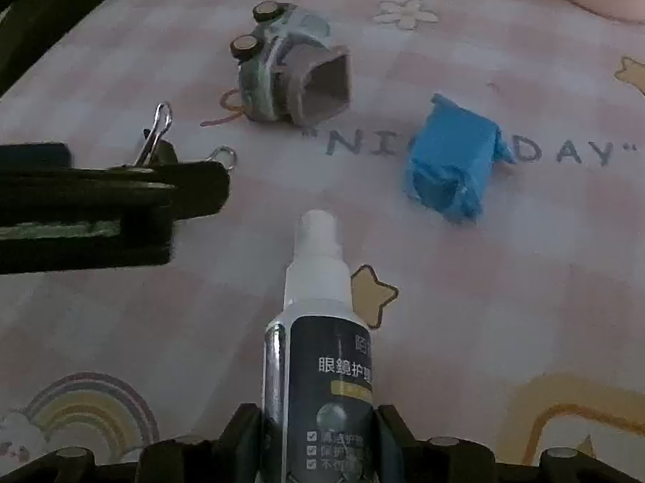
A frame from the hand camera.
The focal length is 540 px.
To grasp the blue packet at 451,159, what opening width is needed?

3cm

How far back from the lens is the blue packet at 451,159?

19cm

